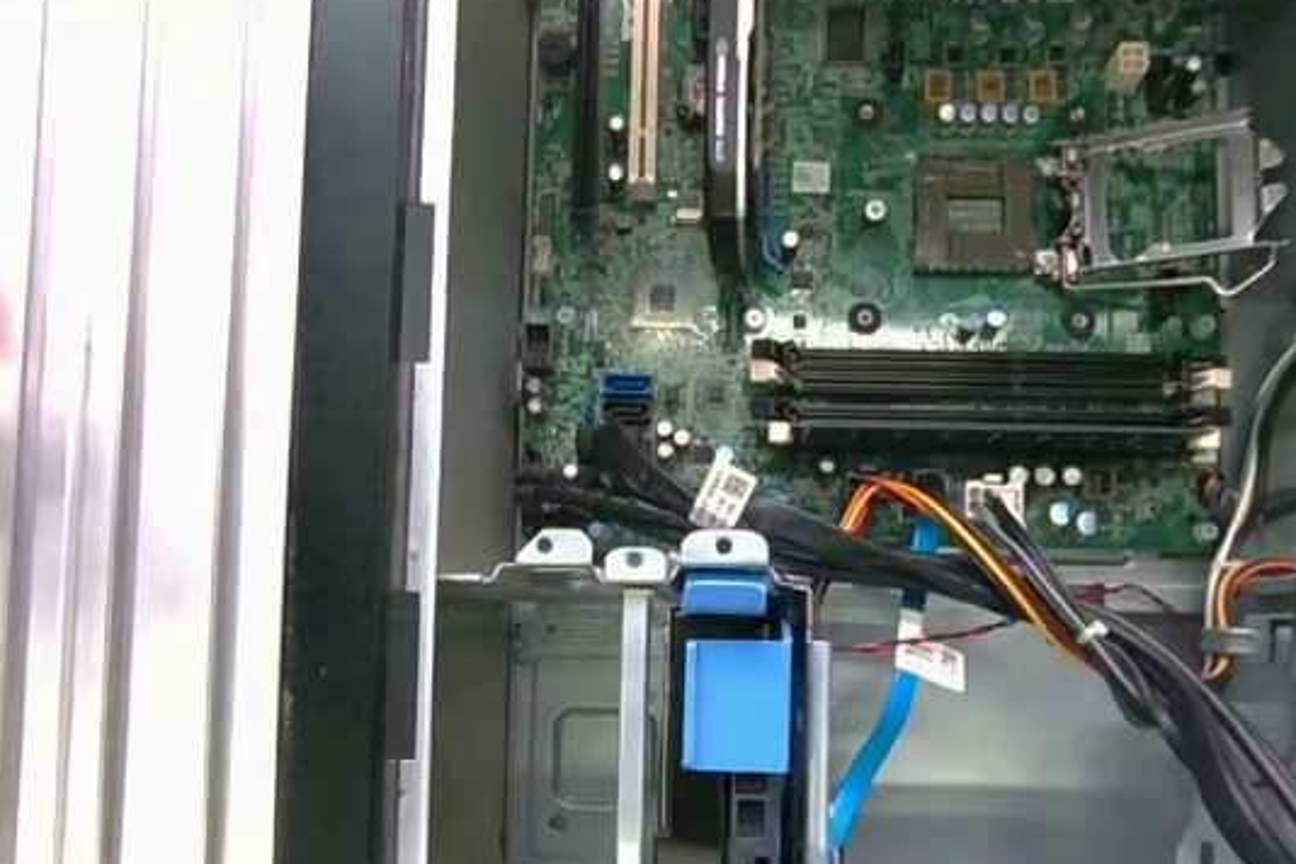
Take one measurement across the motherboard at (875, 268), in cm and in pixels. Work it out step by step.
Physical size: about 22.9 cm
Endpoints: (530, 268), (1192, 268)
Apparent size = 1192 - 530 = 662 px
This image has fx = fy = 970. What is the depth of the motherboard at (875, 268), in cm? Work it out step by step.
Distance = focal length * physical size / apparent size = 970 * 22.9 / 662 = 33.6 cm
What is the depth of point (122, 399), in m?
0.363
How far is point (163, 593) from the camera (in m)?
0.358
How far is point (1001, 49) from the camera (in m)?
0.341
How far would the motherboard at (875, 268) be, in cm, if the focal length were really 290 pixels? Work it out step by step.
Distance = focal length * physical size / apparent size = 290 * 22.9 / 662 = 10.0 cm
